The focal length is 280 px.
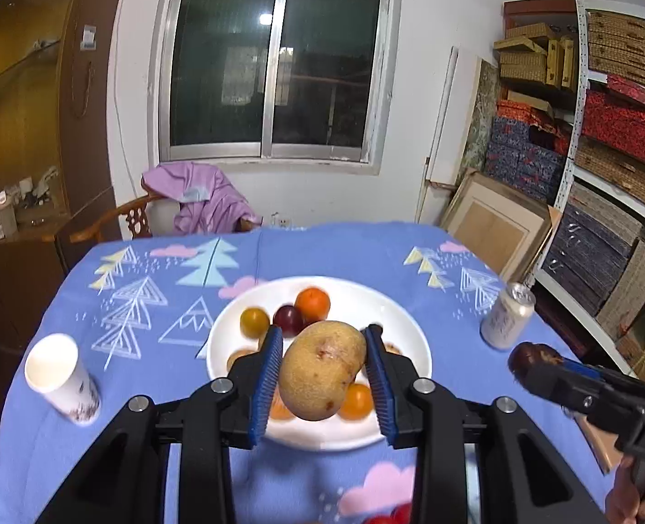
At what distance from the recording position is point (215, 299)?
15.68 inches

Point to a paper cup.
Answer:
[61, 382]

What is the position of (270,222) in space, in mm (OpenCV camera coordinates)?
(-273, -210, 1448)

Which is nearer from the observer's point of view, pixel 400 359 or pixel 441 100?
pixel 400 359

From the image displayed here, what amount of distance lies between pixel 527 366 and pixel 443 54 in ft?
5.294

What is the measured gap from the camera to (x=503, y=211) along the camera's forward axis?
3.818 feet

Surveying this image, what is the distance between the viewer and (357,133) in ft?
4.646

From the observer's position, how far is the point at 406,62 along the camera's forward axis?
3.652ft

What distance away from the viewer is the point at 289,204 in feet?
4.660

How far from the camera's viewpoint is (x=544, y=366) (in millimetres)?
102

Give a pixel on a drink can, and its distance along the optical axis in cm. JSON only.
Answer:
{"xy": [505, 321], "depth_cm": 33.6}

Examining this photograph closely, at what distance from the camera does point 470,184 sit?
1.388 m

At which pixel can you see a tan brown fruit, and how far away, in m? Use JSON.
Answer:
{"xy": [322, 370], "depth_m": 0.095}

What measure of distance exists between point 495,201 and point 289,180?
3.484 ft

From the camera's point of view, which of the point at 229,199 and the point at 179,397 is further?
the point at 229,199

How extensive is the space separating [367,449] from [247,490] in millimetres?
124

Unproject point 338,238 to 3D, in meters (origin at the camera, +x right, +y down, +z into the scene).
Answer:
(0.035, -0.049, 0.596)

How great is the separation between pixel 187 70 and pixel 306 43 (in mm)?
616

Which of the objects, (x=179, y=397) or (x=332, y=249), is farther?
(x=332, y=249)

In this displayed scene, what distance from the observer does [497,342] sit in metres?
0.353
